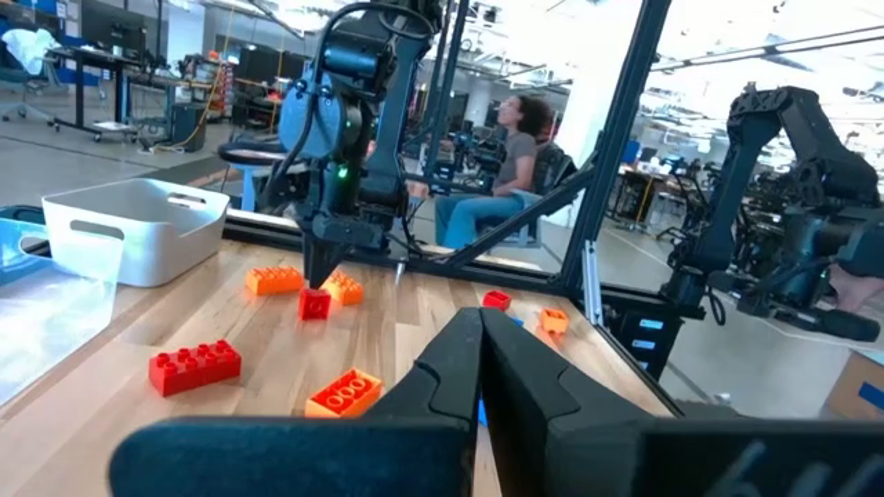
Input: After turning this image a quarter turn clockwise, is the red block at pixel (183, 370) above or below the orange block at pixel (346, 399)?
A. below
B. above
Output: B
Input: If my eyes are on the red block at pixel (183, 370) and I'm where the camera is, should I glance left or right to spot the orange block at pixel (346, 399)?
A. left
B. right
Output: B
